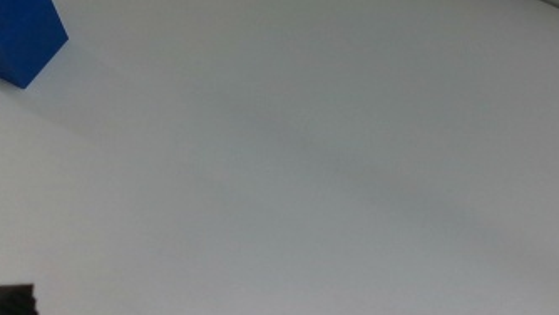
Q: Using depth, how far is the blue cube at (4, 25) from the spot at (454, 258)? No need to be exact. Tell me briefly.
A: Around 32 cm, point to point.
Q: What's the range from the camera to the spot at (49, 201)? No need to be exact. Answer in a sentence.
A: I'd say 49 cm.
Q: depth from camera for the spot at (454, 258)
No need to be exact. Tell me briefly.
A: Depth: 47 cm.
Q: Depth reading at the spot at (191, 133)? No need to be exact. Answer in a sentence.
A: It's roughly 52 cm from the lens.
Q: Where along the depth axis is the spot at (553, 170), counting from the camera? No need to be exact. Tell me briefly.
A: Looks like 50 cm.
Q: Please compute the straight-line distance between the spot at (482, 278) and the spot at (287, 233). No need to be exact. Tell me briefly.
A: roughly 12 cm
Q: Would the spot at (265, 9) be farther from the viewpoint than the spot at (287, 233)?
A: yes
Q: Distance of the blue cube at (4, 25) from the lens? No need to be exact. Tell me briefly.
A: Estimated at 50 cm.
